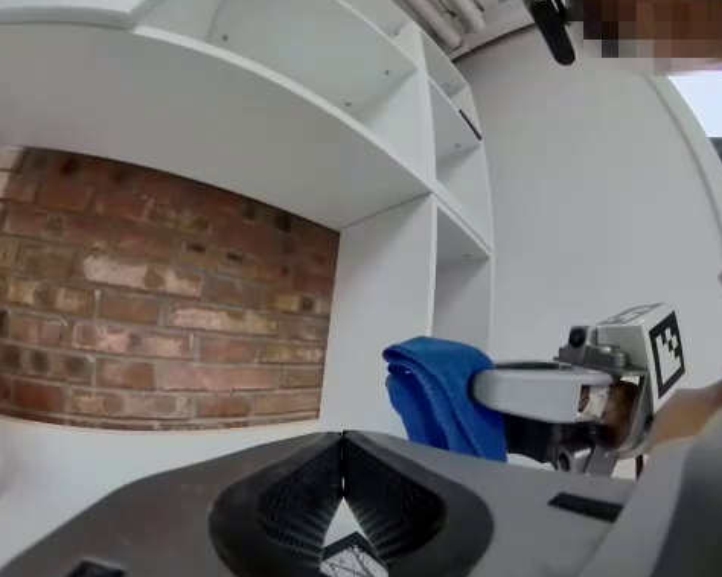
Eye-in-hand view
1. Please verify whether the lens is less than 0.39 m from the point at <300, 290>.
no
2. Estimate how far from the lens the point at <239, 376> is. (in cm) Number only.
40.9
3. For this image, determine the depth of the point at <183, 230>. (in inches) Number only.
14.3
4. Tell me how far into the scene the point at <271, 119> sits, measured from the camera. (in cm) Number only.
22.2
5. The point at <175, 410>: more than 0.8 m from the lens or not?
no
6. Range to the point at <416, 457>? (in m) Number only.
0.071
